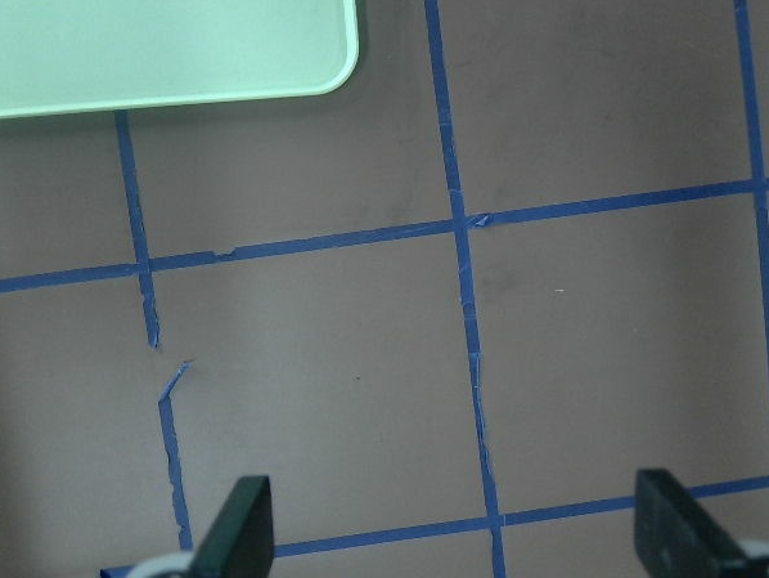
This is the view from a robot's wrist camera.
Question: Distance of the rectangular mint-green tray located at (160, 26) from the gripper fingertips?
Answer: Roughly 16.4 in.

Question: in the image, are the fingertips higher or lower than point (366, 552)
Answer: Higher.

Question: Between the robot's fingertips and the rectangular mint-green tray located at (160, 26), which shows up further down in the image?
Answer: The robot's fingertips.

